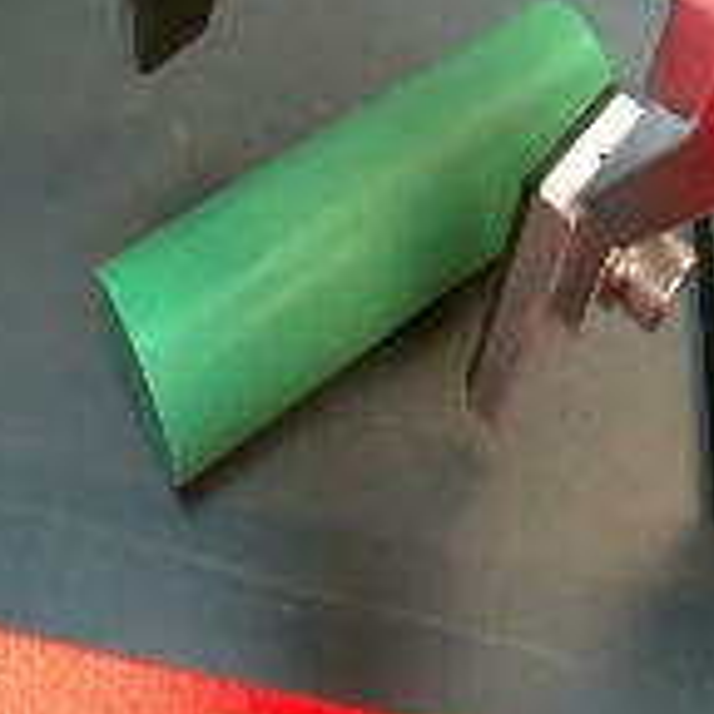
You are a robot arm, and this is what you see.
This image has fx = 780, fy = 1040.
Is the spot at pixel x=47, y=557 more in the foreground than the spot at pixel x=66, y=156? Answer: yep
does the spot at pixel x=478, y=528 sit closer to the lens than the spot at pixel x=7, y=131 does Answer: yep
What's the range from the camera to the spot at pixel x=146, y=116? Answer: approx. 0.18 meters
Camera-to-spot at pixel x=299, y=478 range? Answer: approx. 0.15 meters
Report the depth value at the spot at pixel x=364, y=161. Answer: approx. 0.14 meters
